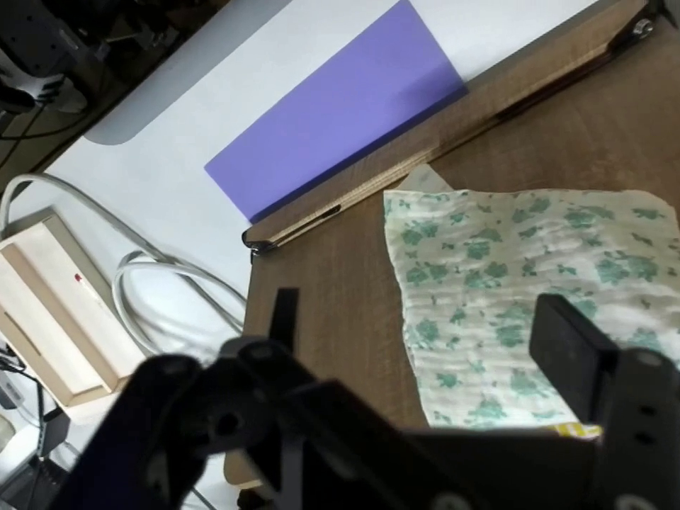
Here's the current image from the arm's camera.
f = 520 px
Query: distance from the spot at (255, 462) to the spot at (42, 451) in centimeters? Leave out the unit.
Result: 90.4
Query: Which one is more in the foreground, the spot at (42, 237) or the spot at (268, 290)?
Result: spot at (268, 290)
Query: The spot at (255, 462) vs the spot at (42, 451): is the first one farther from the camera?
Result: no
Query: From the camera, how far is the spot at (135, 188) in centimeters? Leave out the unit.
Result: 57.9
